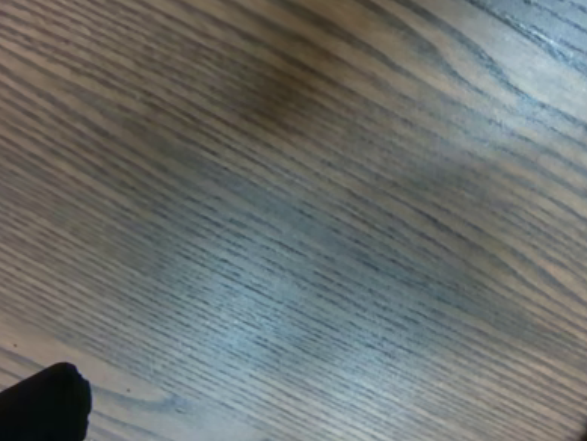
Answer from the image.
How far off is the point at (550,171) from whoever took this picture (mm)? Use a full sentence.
The estimated depth of the point at (550,171) from the camera is 132 millimetres.
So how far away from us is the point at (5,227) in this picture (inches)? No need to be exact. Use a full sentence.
From the lens, the point at (5,227) is about 7 inches away.
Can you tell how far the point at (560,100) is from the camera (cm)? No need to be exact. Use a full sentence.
The estimated depth of the point at (560,100) from the camera is 13 centimetres.
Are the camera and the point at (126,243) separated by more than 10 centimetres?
Yes.
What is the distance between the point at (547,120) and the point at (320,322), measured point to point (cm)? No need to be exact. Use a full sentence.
Taking depth into account, the point at (547,120) and the point at (320,322) are 9 centimetres apart.
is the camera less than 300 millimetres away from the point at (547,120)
Yes.
